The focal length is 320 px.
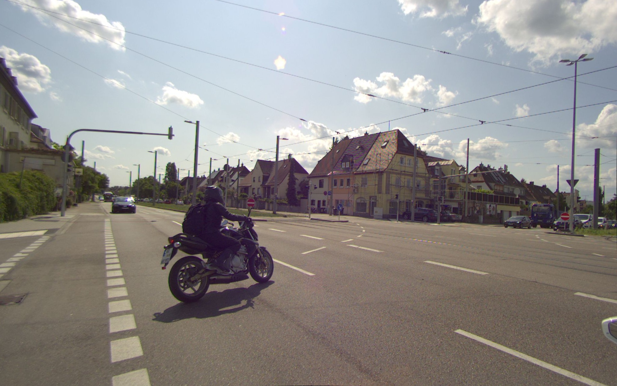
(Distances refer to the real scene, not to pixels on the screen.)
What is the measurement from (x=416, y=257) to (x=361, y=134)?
47.4 metres

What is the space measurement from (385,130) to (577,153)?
2808cm

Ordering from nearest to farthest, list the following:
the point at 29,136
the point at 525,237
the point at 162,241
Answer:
1. the point at 162,241
2. the point at 525,237
3. the point at 29,136

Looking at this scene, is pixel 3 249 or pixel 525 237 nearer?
pixel 3 249

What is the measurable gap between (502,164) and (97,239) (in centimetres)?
3378

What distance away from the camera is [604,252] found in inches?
450

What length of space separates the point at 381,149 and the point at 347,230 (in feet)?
107

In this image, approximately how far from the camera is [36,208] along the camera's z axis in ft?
62.8

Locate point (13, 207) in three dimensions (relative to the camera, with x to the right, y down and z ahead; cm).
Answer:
(-1395, 55, 1484)

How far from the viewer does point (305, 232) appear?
1266 cm

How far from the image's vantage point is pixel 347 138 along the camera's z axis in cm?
5630

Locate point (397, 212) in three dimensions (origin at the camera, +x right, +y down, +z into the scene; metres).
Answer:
(12.19, 2.32, 44.23)

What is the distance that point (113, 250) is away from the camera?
26.2 feet

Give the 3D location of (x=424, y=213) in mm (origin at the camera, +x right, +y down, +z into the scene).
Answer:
(14036, 2195, 39299)

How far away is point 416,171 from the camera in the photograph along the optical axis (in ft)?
154

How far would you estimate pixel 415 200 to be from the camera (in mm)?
47174

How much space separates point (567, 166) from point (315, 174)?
3588 cm

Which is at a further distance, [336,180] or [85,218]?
[336,180]

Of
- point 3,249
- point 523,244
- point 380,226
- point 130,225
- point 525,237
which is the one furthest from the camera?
point 380,226

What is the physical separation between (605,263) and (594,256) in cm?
138

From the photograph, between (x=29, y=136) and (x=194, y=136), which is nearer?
(x=194, y=136)

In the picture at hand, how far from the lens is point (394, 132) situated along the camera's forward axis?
47096 millimetres

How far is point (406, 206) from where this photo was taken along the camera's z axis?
46.0 m
